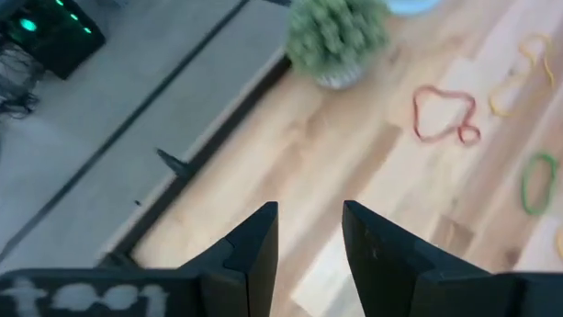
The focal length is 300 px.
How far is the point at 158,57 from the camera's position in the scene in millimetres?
2071

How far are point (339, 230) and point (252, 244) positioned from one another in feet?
1.045

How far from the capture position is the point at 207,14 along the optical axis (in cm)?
216.1

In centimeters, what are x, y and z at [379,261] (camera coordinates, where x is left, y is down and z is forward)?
(-2.5, 2.6, 7.4)

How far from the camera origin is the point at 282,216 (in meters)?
0.401

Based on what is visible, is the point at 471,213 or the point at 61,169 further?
the point at 61,169

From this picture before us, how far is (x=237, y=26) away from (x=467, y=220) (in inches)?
77.85

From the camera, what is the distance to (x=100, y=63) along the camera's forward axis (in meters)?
2.226

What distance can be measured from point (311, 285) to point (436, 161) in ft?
0.726

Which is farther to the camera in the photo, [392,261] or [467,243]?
[467,243]

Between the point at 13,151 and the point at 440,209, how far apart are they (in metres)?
2.610

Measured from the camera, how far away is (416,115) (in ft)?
1.360

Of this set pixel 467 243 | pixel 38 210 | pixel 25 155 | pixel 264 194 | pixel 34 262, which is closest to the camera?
pixel 467 243

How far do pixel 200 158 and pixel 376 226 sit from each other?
42.0 cm

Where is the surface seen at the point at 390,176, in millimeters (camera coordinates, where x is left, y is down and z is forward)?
(-142, 24, 384)

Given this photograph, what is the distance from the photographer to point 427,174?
37.3cm

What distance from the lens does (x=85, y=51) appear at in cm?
224.4

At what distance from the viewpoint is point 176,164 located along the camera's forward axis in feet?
1.489

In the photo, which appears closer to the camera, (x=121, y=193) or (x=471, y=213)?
(x=471, y=213)

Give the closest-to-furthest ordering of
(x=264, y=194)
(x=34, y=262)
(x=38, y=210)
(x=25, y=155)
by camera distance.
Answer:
(x=264, y=194) → (x=34, y=262) → (x=38, y=210) → (x=25, y=155)

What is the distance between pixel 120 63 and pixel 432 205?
7.753ft

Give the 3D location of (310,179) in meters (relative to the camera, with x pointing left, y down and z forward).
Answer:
(-0.041, 0.030, 0.414)

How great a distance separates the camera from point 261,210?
0.096 metres
